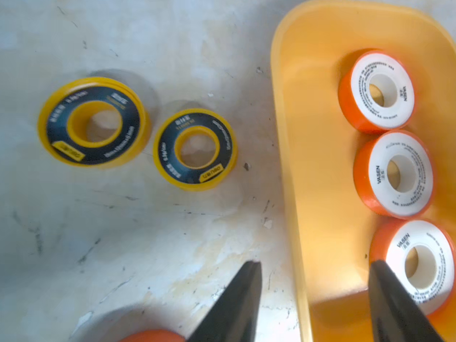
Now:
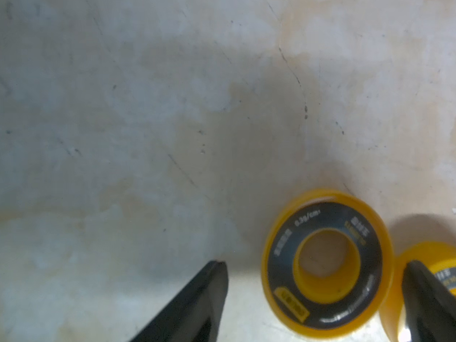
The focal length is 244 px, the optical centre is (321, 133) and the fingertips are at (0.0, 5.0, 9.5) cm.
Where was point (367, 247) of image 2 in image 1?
[127, 110]
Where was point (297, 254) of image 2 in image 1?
[70, 119]
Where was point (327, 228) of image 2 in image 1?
[93, 101]
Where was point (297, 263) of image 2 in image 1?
[70, 125]
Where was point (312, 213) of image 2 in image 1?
[80, 94]
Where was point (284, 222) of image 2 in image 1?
[57, 101]
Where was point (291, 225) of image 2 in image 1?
[64, 102]
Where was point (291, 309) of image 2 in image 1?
[68, 154]
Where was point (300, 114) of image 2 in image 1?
[80, 46]
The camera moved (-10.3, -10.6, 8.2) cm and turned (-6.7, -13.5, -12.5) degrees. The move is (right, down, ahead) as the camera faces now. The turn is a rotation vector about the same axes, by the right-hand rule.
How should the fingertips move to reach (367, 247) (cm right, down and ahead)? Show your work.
In image 1: (127, 110)
Lens distortion: small
With the camera's turn undone = (127, 110) rotated by (6.7, 13.5, 12.5) degrees = (214, 55)
Parallax in y = 55 - 247 = -192 px
Pixels from centre = 55 - 133 = -78 px
Depth = (focal length * move down - pixels from centre * move ahead) / parallax = (244 * (-10.6) - (-78) * 8.2) / (-192) = (-2586.4 - (-639.6)) / (-192) = -1946.8 / (-192) = 10.1 cm
Right of the camera ≈ 2.0 cm
Down from the camera ≈ 4.5 cm
From the fingertips = (right, down, depth) - fingertips = (2.0, 4.5, 10.1) - (0.0, 5.0, 9.5) = (2.0, -0.5, 0.6) cm
Between the fingers? maybe
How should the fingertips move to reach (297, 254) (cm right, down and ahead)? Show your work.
In image 1: (70, 119)
Lens distortion: small
With the camera's turn undone = (70, 119) rotated by (6.7, 13.5, 12.5) degrees = (172, 55)
Parallax in y = 55 - 254 = -199 px
Pixels from centre = 55 - 133 = -78 px
Depth = (focal length * move down - pixels from centre * move ahead) / parallax = (244 * (-10.6) - (-78) * 8.2) / (-199) = (-2586.4 - (-639.6)) / (-199) = -1946.8 / (-199) = 9.8 cm
Right of the camera ≈ -1.0 cm
Down from the camera ≈ 4.6 cm
From the fingertips = (right, down, depth) - fingertips = (-1.0, 4.6, 9.8) - (0.0, 5.0, 9.5) = (-1.0, -0.4, 0.3) cm
Between the fingers? yes
